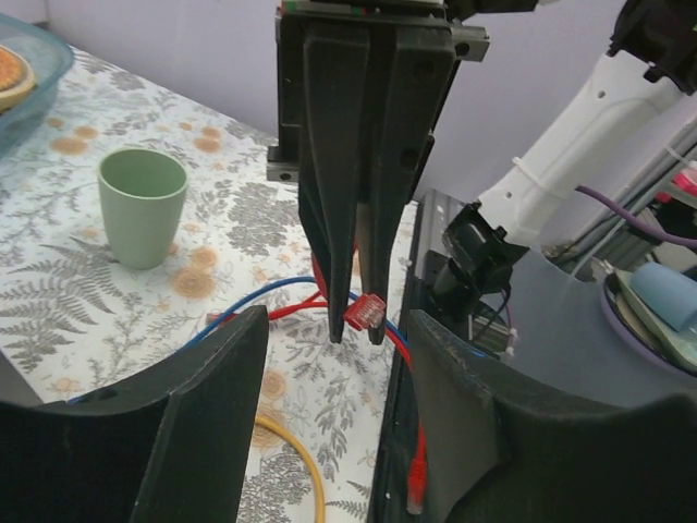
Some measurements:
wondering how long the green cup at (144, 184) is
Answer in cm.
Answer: 11.8 centimetres
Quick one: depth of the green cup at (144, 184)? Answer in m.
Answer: 0.429 metres
